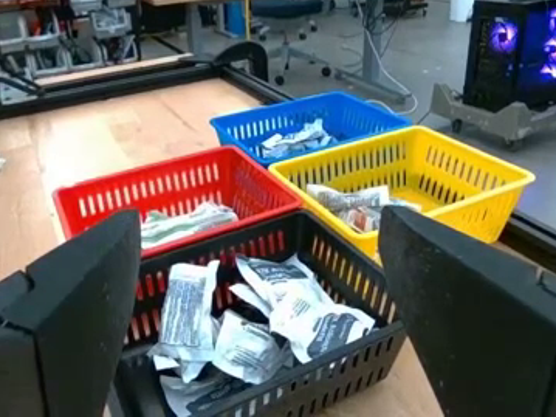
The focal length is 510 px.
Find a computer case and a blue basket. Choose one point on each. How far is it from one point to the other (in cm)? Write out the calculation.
Computer case: pixel (528, 37), depth ≈ 216.3 cm
Blue basket: pixel (353, 120), depth ≈ 50.3 cm
Offset across the image ≈ 131.3 cm
Depth offset = 216.3 - 50.3 = 166.0 cm
Distance = √(offset across the image² + depth offset²) = √(131.3² + 166.0²) = 211.6 cm
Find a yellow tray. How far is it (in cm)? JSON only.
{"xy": [463, 185], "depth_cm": 38.8}
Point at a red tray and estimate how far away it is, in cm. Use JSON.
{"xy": [216, 175], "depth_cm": 42.3}
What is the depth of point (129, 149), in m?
0.58
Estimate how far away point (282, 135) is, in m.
0.48
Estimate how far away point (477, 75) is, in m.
2.33
